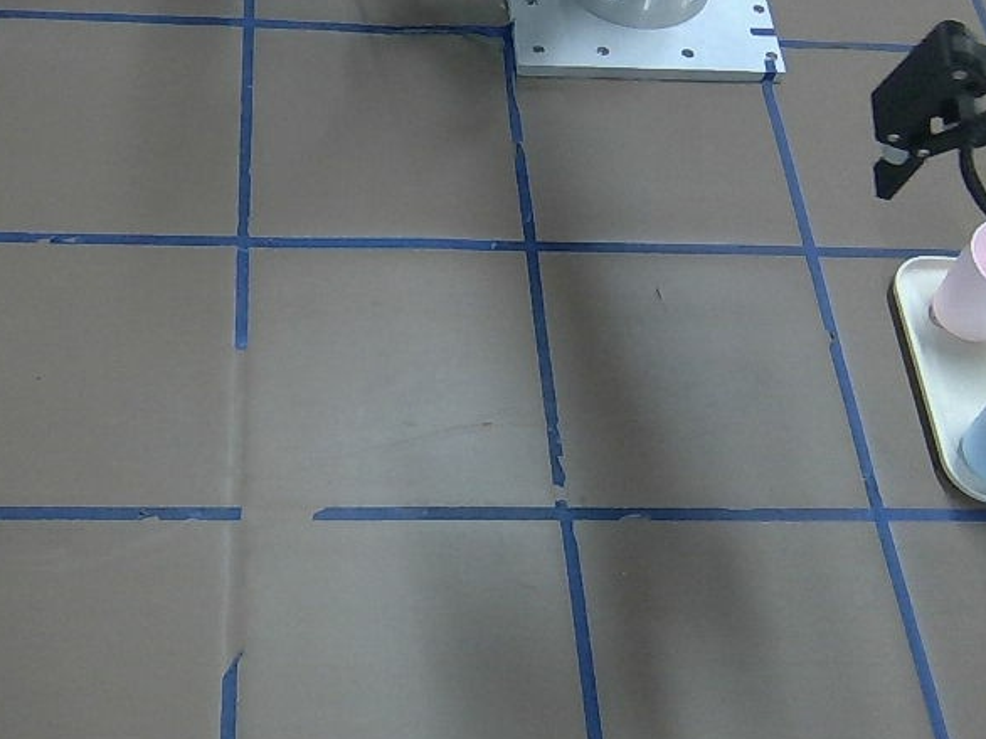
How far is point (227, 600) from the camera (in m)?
0.82
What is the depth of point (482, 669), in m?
0.80
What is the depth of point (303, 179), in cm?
100.0
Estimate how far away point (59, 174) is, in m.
1.00
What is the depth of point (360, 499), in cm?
86.4
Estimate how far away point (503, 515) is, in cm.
86.1
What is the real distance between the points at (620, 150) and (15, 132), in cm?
53.0
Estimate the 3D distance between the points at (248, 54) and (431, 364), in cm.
35.4
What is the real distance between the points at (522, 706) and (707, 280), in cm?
39.4
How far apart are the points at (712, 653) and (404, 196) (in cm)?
43.8
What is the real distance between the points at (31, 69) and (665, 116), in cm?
57.1
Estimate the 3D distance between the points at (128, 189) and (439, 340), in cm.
29.3
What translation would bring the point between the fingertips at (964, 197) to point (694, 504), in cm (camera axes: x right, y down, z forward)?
-5.6, 19.5, 27.0
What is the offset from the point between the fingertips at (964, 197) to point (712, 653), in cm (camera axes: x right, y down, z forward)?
-6.0, 29.2, 21.5
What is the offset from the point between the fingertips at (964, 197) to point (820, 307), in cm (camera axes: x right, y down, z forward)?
7.6, 4.6, 36.1
